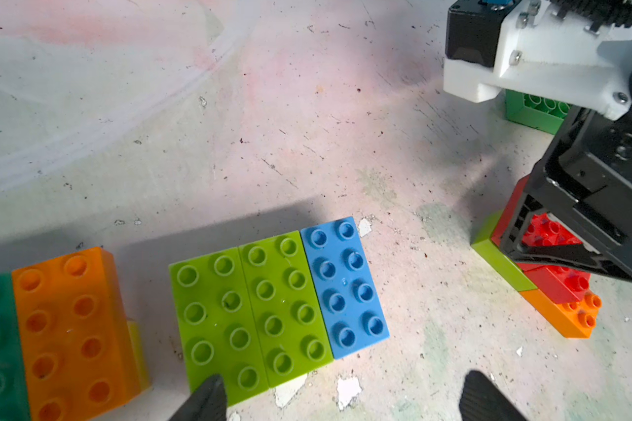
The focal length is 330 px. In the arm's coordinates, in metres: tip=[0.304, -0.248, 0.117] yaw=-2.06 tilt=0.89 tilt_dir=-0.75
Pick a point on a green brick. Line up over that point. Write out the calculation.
Green brick: pixel (287, 314)
Where the gripper would land: (299, 359)
Error right in the picture ≈ -0.007 m
Error up in the picture ≈ 0.019 m
Picture right, in the arm's axes = (cos(yaw), sin(yaw)) = (cos(-2.06), sin(-2.06)) = (-0.470, -0.883)
Picture up, in the arm's axes = (-sin(yaw), cos(yaw)) = (0.883, -0.470)
Move = error right · picture right + error up · picture up = -0.007 · (-0.470, -0.883) + 0.019 · (0.883, -0.470) = (0.020, -0.003) m
Target = tip + move = (0.304, -0.248) + (0.020, -0.003) = (0.324, -0.251) m
Length of the move = √(0.020² + (-0.003)²) = 0.02022 m
Lined up already (within 0.02 m)? 0.02022 ≥ 0.02, so no
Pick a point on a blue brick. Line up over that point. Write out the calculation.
Blue brick: pixel (356, 327)
Where the gripper would land: (299, 359)
Error right in the picture ≈ 0.029 m
Error up in the picture ≈ 0.014 m
Picture right, in the arm's axes = (cos(yaw), sin(yaw)) = (cos(-2.06), sin(-2.06)) = (-0.470, -0.883)
Picture up, in the arm's axes = (-sin(yaw), cos(yaw)) = (0.883, -0.470)
Move = error right · picture right + error up · picture up = 0.029 · (-0.470, -0.883) + 0.014 · (0.883, -0.470) = (-0.001, -0.032) m
Target = tip + move = (0.304, -0.248) + (-0.001, -0.032) = (0.303, -0.280) m
Length of the move = √((-0.001)² + (-0.032)²) = 0.032 m
Lined up already (within 0.02 m)? 0.032 ≥ 0.02, so no
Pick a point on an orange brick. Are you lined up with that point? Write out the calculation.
Orange brick: pixel (80, 366)
Where the gripper would land: (299, 359)
Error right in the picture ≈ -0.089 m
Error up in the picture ≈ 0.000 m
Picture right, in the arm's axes = (cos(yaw), sin(yaw)) = (cos(-2.06), sin(-2.06)) = (-0.470, -0.883)
Picture up, in the arm's axes = (-sin(yaw), cos(yaw)) = (0.883, -0.470)
Move = error right · picture right + error up · picture up = -0.089 · (-0.470, -0.883) + 0.000 · (0.883, -0.470) = (0.042, 0.079) m
Target = tip + move = (0.304, -0.248) + (0.042, 0.079) = (0.346, -0.169) m
Length of the move = √(0.042² + 0.079²) = 0.089 m
Lined up (within 0.02 m)? 0.089 ≥ 0.02, so no
